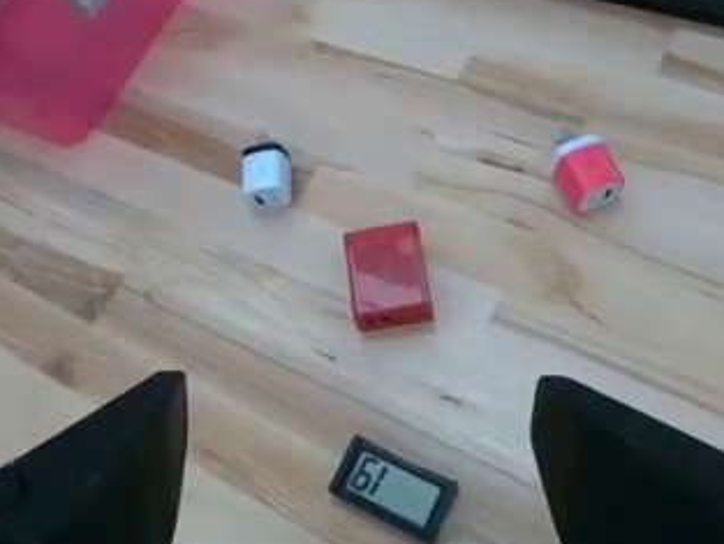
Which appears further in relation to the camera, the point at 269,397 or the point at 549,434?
the point at 269,397

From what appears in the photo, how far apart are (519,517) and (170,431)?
1.141 ft

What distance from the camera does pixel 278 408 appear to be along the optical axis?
1.469 ft

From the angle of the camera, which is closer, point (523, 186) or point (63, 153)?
point (523, 186)

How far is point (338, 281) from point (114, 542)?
1.328ft

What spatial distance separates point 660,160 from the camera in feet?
1.57

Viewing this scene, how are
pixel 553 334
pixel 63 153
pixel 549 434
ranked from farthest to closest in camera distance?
1. pixel 63 153
2. pixel 553 334
3. pixel 549 434

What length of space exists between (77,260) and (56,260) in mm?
17

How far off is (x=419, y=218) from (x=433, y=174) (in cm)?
3.3

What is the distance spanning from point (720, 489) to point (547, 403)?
0.03 meters

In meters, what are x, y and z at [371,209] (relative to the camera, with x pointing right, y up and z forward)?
(0.005, 0.041, 0.495)

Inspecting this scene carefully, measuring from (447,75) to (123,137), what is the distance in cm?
24.3

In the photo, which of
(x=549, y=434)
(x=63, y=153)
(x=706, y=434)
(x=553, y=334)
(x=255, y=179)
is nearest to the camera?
(x=549, y=434)

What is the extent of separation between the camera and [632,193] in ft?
1.55

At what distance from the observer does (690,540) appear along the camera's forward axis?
0.242 ft

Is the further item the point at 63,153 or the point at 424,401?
the point at 63,153

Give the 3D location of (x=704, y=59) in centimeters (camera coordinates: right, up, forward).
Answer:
(21.9, 13.7, 50.4)

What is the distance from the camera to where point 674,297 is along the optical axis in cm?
44.1

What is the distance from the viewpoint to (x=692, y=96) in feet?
1.62

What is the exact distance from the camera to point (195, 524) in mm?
425

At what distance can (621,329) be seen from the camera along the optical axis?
0.44 metres

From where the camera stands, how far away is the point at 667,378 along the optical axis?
423mm

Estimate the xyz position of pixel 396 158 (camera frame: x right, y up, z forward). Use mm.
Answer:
(22, 76, 508)
